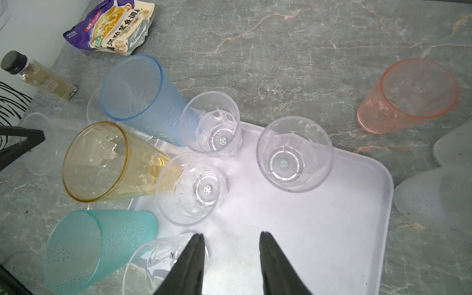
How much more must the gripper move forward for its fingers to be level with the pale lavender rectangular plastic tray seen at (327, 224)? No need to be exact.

Estimated 4 inches.

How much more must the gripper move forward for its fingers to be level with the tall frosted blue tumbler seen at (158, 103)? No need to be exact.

Estimated 5 inches.

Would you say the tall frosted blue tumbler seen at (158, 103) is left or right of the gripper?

Left.

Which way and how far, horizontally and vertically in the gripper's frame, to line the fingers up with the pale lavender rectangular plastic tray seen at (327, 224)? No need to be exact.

It's 5 inches to the right and 5 inches down.

